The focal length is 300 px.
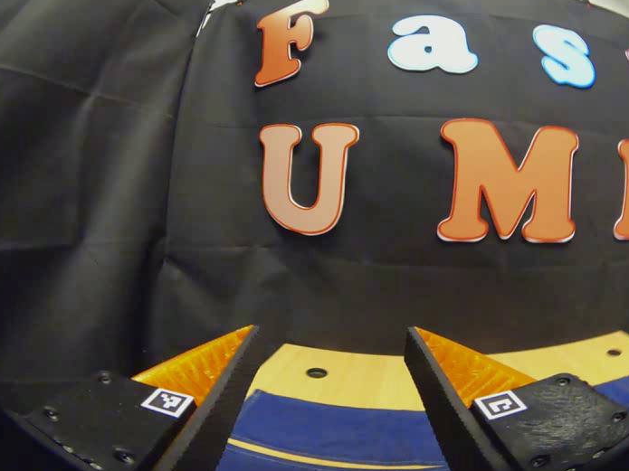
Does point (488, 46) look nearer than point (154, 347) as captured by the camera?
Yes

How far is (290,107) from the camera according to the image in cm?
71.2

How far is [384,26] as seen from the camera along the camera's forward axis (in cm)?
57.9

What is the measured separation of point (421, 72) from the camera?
571mm

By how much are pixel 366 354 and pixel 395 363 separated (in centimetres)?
9.7

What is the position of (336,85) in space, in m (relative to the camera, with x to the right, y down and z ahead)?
(0.051, -0.437, 0.651)

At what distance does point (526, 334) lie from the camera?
2.073ft

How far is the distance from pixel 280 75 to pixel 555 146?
0.78 m

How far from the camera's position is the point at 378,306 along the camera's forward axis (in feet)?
2.41

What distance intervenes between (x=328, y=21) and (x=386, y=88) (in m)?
0.34

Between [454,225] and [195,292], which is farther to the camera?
[195,292]

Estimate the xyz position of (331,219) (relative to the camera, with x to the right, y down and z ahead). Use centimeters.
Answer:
(4.2, -4.5, 71.3)

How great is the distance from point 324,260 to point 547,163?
2.088 feet

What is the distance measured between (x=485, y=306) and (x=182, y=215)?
92.5 cm

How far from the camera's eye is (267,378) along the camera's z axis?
66.5 centimetres

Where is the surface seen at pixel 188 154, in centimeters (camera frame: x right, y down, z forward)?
(-39.5, -27.5, 80.5)

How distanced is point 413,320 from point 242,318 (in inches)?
20.33

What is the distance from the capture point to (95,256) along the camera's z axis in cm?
61.6

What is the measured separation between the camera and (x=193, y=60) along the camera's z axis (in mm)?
776

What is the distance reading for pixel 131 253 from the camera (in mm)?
717
